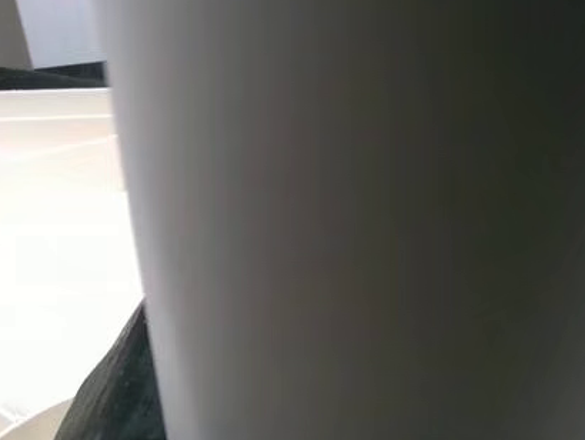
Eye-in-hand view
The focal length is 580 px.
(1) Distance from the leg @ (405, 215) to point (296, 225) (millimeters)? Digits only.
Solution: 12
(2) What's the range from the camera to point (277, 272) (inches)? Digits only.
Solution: 2.6
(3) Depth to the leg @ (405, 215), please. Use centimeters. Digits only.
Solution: 6.0
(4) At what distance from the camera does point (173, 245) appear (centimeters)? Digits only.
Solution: 7.2
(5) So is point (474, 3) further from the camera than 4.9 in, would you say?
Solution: no
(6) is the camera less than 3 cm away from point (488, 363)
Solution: no
